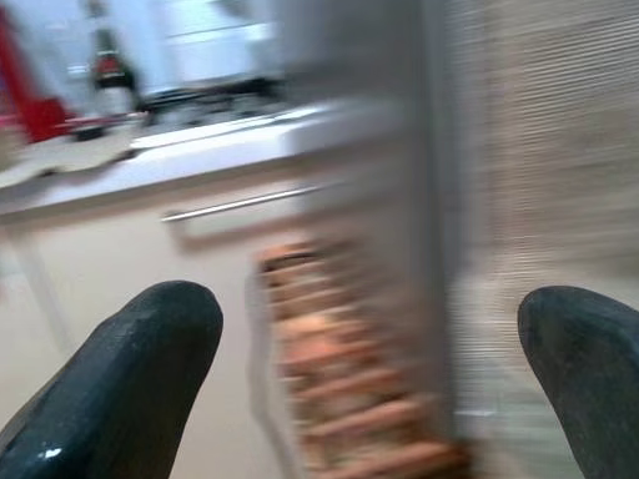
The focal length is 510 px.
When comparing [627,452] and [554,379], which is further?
[554,379]

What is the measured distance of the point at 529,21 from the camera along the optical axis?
0.165 m

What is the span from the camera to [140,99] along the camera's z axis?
1.045 metres

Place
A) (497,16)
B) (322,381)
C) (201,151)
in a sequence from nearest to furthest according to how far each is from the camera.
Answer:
(497,16)
(322,381)
(201,151)

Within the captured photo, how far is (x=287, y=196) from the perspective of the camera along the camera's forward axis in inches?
28.72

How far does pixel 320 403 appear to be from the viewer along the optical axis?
1.485 ft

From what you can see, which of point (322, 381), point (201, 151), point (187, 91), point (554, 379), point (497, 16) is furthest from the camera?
point (187, 91)

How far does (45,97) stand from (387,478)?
0.920m

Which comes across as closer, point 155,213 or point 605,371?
point 605,371

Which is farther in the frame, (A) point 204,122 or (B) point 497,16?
(A) point 204,122

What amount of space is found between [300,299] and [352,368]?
0.142 meters

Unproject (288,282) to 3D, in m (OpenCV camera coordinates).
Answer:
(-0.040, 0.058, 0.671)

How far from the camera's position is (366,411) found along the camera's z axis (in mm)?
429

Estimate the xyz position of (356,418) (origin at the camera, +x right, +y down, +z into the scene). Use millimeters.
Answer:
(31, 149, 417)

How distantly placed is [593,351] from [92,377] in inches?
2.87

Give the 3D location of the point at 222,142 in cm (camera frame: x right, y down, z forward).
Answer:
(-12.8, -12.8, 68.0)

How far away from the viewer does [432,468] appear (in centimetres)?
36.6

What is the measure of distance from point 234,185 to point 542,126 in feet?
1.877

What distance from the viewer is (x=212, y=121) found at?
74.9 cm

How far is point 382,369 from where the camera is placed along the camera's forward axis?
1.504 feet

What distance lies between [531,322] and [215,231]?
658 millimetres

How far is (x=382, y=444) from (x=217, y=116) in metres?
0.540

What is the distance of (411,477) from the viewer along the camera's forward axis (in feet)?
1.191
